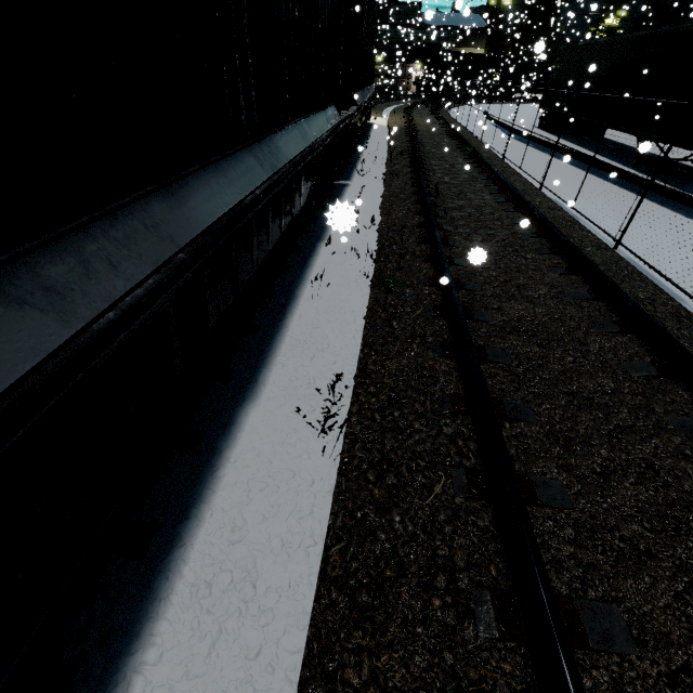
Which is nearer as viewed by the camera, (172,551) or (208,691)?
(208,691)

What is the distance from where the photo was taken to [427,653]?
170cm

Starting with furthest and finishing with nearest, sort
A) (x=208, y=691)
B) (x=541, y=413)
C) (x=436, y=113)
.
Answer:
(x=436, y=113) → (x=541, y=413) → (x=208, y=691)

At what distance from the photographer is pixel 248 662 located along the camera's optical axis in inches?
66.2

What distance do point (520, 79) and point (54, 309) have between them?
2422 inches

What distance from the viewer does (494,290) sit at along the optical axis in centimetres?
459

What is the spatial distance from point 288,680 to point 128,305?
186 cm

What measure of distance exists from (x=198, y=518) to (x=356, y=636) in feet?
3.62

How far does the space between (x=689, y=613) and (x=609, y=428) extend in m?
1.28

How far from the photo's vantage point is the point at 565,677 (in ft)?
4.85

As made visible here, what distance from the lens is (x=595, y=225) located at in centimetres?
695

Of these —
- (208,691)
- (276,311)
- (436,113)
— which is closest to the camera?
(208,691)

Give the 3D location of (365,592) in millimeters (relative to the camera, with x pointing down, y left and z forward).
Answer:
(1371, -105, 1929)

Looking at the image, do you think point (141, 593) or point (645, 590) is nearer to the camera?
point (141, 593)

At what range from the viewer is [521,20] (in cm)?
4912

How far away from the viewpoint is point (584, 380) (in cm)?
329

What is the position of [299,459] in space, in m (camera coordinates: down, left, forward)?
(0.83, 0.34, 2.53)

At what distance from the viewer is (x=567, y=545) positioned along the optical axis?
6.91 ft

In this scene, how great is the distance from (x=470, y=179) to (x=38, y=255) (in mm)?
10384

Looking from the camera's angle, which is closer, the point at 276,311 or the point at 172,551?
the point at 172,551

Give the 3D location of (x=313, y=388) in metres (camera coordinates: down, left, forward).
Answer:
(0.37, 0.30, 3.11)

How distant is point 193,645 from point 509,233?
690 cm

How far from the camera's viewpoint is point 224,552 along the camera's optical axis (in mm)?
2006
